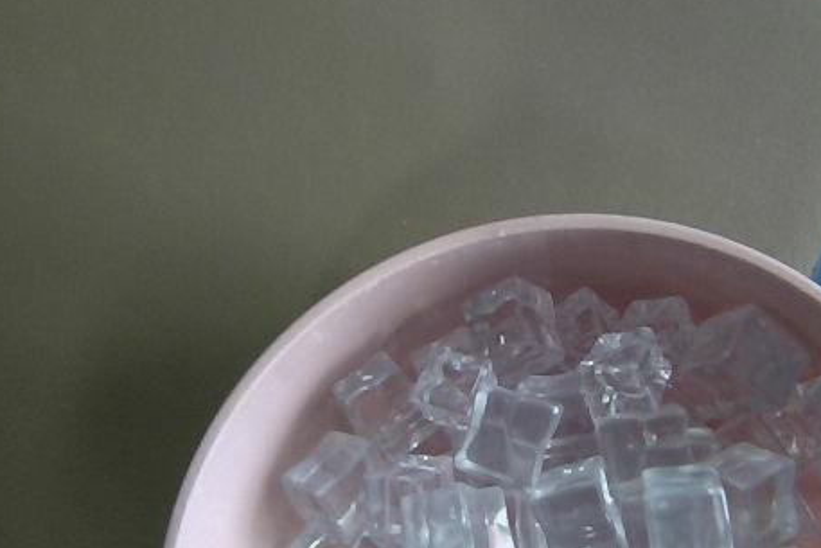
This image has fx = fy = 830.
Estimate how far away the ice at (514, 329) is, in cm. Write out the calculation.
True size ≈ 2.5 cm
Endpoints: (480, 344), (555, 313)
Size in the image = sqrt((555 - 480)^2 + (344 - 313)^2) = 81 px
Depth = focal length * true size / size in the image = 830 * 2.5 / 81 = 25.6 cm
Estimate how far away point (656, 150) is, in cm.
29.1
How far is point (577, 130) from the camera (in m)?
0.29
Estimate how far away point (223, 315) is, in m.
0.29
